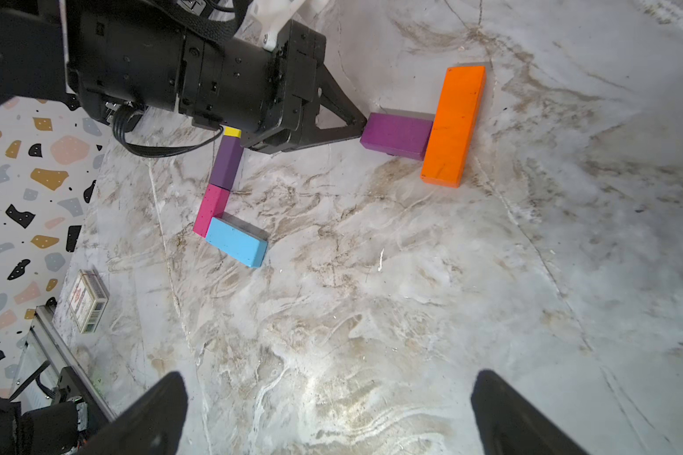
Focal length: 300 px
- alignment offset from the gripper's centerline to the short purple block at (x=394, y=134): Right: 0.052m, then up: 0.034m.
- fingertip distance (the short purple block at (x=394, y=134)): 0.204m.
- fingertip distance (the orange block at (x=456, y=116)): 0.207m.
